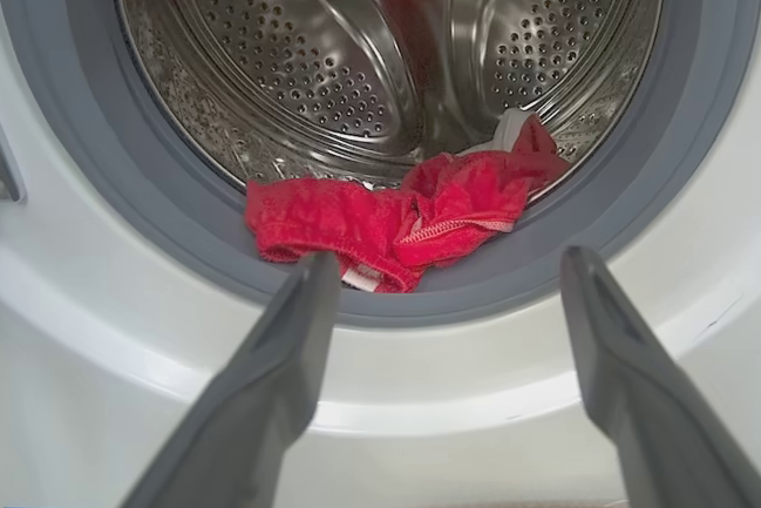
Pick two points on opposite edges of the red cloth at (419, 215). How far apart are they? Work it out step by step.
True size ~ 18.3 cm
Endpoints: (260, 252), (540, 188)
Apparent size = sqrt((540 - 260)**2 + (252 - 188)**2) = 287 px
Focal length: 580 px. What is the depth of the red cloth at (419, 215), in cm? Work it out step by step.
Distance = focal length * true size / apparent size = 580 * 18.3 / 287 = 37.0 cm
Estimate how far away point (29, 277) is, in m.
0.299
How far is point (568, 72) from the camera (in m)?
0.623
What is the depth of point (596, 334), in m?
0.081
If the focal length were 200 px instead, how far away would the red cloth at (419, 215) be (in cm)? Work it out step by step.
Distance = focal length * true size / apparent size = 200 * 18.3 / 287 = 12.8 cm
